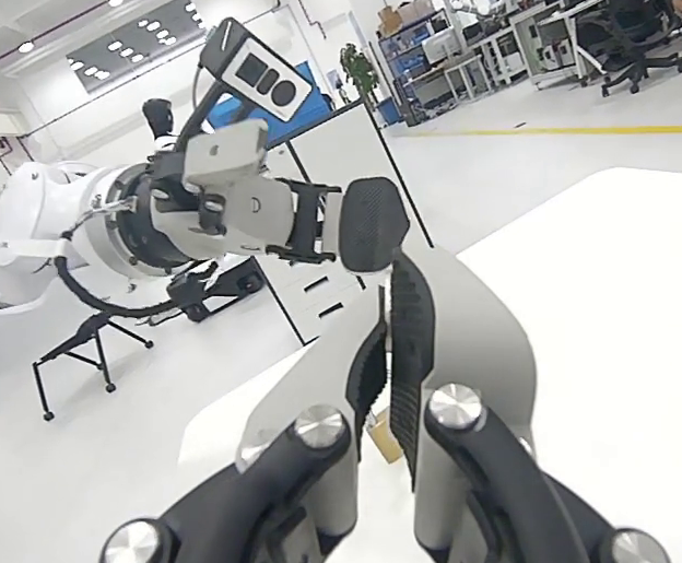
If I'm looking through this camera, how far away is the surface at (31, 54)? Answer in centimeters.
approx. 653 cm
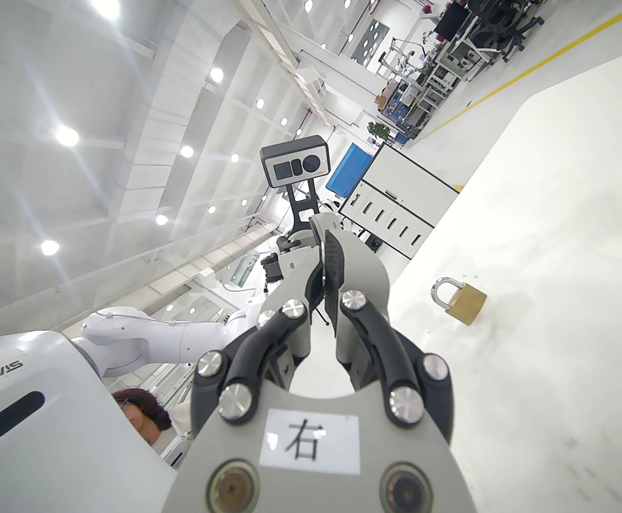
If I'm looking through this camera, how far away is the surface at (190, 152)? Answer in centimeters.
approx. 356 cm
